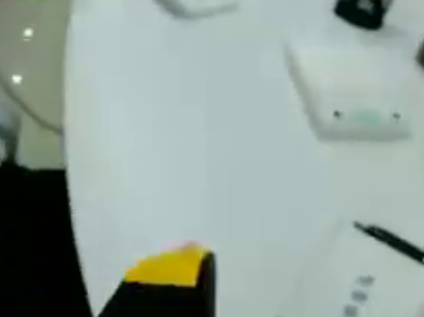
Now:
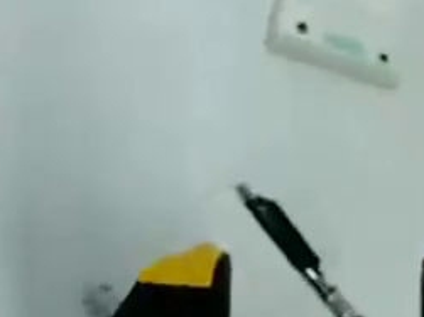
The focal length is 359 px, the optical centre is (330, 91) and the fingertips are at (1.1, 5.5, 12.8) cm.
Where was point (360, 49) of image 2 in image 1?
[379, 116]
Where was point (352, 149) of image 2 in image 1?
[405, 182]
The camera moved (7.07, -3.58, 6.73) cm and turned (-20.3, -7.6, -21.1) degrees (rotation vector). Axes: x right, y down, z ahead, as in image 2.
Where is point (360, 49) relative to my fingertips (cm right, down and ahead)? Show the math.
In image 1: (379, 116)
Lens distortion: small
Without the rotation = (379, 116) rotated by (20.3, 7.6, 21.1) degrees = (441, 14)
Parallax in x = 441 - 360 = 81 px
Pixels from centre = 441 - 330 = 111 px
Depth = (focal length * move right - pixels from centre * move ahead) / parallax = (359 * 7.07 - 111 * 6.73) / 81 = (2538.13 - 747.03) / 81 = 1791.1 / 81 = 22.1 cm
Right of the camera = (x - centre x) * depth / focal length = (360 - 330) * 22.1 / 359 = 1.8 cm
Down from the camera = (y - centre y) * depth / focal length = (49 - 91) * 22.1 / 359 = -2.6 cm
Offset = (right, down, depth) - fingertips = (1.8, -2.6, 22.1) - (1.1, 5.5, 12.8) = (0.7, -8.1, 9.3) cm
Would the fingertips close on that exact spot? no
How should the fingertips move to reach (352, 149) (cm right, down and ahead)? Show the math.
In image 1: (405, 182)
Lens distortion: small
Without the rotation = (405, 182) rotated by (20.3, 7.6, 21.1) degrees = (437, 86)
Parallax in x = 437 - 352 = 85 px
Pixels from centre = 437 - 330 = 107 px
Depth = (focal length * move right - pixels from centre * move ahead) / parallax = (359 * 7.07 - 107 * 6.73) / 85 = (2538.13 - 720.11) / 85 = 1818.02 / 85 = 21.4 cm
Right of the camera = (x - centre x) * depth / focal length = (352 - 330) * 21.4 / 359 = 1.3 cm
Down from the camera = (y - centre y) * depth / focal length = (149 - 91) * 21.4 / 359 = 3.5 cm
Offset = (right, down, depth) - fingertips = (1.3, 3.5, 21.4) - (1.1, 5.5, 12.8) = (0.2, -2.0, 8.6) cm
Would the fingertips close on that exact spot? no
